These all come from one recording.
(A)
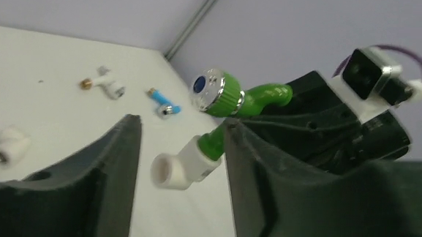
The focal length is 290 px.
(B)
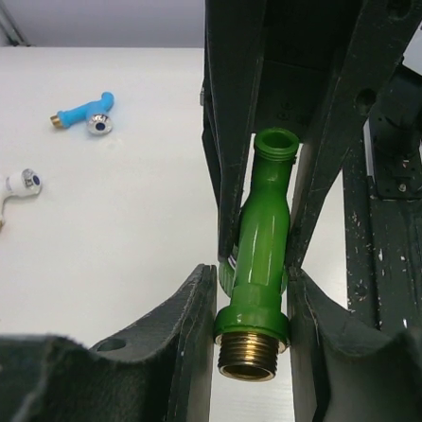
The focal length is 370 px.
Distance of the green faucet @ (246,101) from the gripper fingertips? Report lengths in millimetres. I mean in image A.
105 mm.

